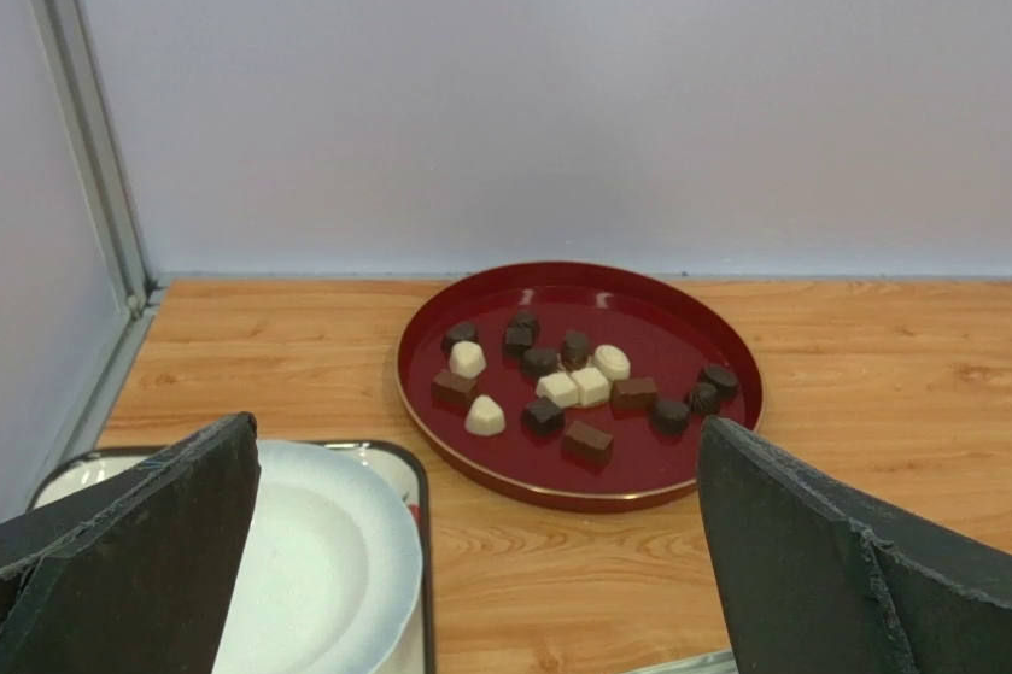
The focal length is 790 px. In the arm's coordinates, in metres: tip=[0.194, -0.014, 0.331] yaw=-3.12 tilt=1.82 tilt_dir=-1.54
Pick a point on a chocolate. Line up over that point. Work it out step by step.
Chocolate: at (584, 444)
Going straight down, the gripper lands: below the image
Error right in the image ≈ 0.085 m
Error up in the image ≈ 0.319 m
Image right, in the arm's axes = (cos(yaw), sin(yaw)) = (cos(-3.12), sin(-3.12)) = (-1.000, -0.022)
Image up, in the arm's axes = (-sin(yaw), cos(yaw)) = (0.022, -1.000)
Move = error right × image right + error up × image up = 0.085 × (-1.000, -0.022) + 0.319 × (0.022, -1.000) = (-0.078, -0.321) m
New position = tip + move = (0.194, -0.014) + (-0.078, -0.321) = (0.116, -0.335) m
Length of the move = √((-0.078)² + (-0.321)²) = 0.330 m
Lined up before the move (within 0.02 m)? 0.330 ≥ 0.02, so no
